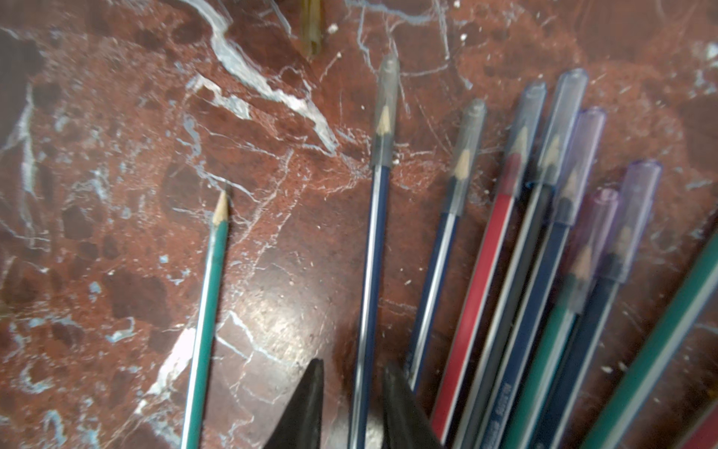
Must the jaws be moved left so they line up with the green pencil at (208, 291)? Yes.
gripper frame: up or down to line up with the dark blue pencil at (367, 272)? The gripper should go up.
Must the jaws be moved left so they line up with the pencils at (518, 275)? No.
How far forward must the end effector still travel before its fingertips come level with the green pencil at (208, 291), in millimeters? Still 25 millimeters.
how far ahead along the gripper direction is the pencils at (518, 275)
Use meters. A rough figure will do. 0.02 meters from the fingertips.
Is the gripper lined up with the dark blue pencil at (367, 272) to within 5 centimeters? Yes.
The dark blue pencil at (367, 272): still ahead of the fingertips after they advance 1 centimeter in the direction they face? Yes.
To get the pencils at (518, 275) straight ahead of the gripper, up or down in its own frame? Shift up.
